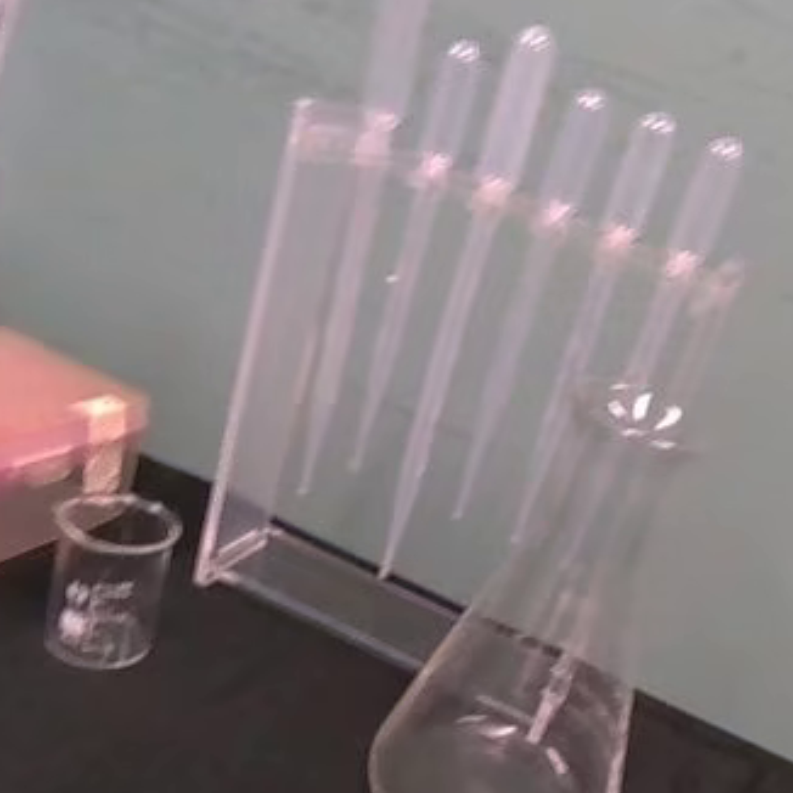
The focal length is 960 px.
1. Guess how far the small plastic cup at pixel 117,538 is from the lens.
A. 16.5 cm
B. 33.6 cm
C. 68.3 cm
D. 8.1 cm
B. 33.6 cm
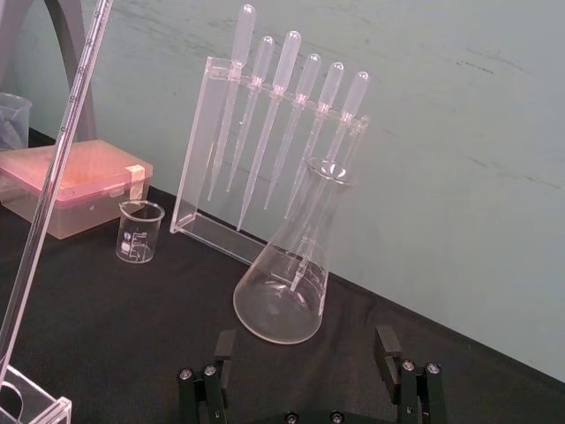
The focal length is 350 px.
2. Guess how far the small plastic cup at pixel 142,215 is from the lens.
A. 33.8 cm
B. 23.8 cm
A. 33.8 cm
